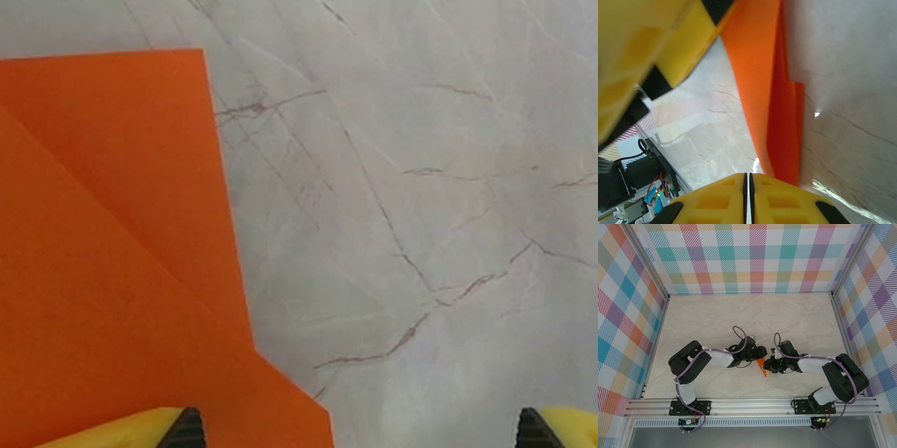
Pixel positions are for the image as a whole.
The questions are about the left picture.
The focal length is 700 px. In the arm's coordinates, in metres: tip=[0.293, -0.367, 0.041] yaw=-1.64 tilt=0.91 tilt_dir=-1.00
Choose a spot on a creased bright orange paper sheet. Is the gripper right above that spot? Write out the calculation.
Creased bright orange paper sheet: at (9, 286)
Going straight down, the gripper lands at: (285, 420)
Offset right in the picture ≈ -0.040 m
Offset up in the picture ≈ 0.024 m
Picture right, in the arm's axes = (cos(yaw), sin(yaw)) = (cos(-1.64), sin(-1.64)) = (-0.069, -0.998)
Picture up, in the arm's axes = (-sin(yaw), cos(yaw)) = (0.998, -0.069)
Move = offset right · picture right + offset up · picture up = -0.040 · (-0.069, -0.998) + 0.024 · (0.998, -0.069) = (0.027, 0.038) m
New position = tip + move = (0.293, -0.367) + (0.027, 0.038) = (0.320, -0.329) m
Length of the move = √(0.027² + 0.038²) = 0.047 m
Lined up (within 0.02 m)? 0.047 ≥ 0.02, so no
